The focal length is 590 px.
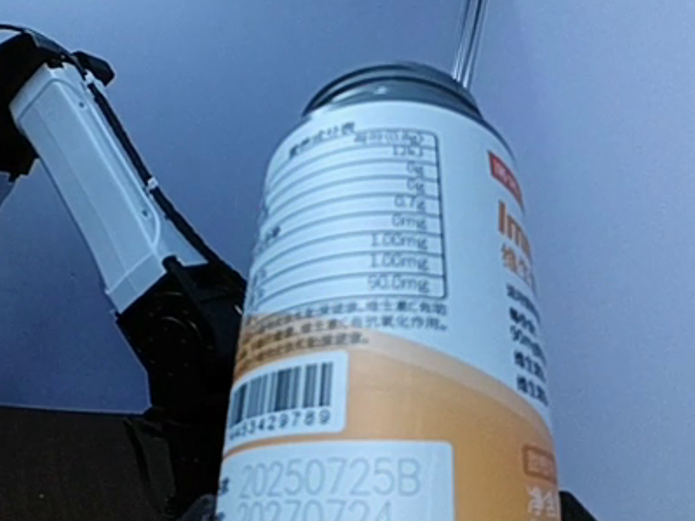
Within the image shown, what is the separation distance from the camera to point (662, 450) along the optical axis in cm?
63.0

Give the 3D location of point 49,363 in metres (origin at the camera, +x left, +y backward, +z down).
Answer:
(0.414, -0.748, 0.149)

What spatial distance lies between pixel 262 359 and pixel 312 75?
0.833m

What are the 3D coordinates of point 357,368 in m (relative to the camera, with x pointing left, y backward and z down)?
(-0.001, -0.074, 0.014)

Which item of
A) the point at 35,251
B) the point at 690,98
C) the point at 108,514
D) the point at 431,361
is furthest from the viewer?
the point at 35,251

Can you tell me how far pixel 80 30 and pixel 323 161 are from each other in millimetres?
720

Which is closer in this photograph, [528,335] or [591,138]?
[528,335]

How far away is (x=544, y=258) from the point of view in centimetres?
83.1

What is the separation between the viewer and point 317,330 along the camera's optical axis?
7.9 cm

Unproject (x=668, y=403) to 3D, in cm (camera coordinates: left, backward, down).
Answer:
(-38.8, -63.8, 18.2)

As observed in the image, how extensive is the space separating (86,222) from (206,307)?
0.101m

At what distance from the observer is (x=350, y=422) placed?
0.070m

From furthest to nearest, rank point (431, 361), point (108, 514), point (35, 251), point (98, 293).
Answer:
point (98, 293)
point (35, 251)
point (108, 514)
point (431, 361)

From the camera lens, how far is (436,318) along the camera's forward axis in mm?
77

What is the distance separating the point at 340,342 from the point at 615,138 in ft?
2.569

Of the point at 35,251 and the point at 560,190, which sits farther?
the point at 560,190

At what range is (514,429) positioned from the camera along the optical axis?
73 mm

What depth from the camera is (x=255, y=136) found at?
837mm

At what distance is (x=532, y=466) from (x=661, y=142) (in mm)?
743

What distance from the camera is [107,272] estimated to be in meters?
0.350

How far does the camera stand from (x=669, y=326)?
650 mm

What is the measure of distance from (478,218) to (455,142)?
15mm
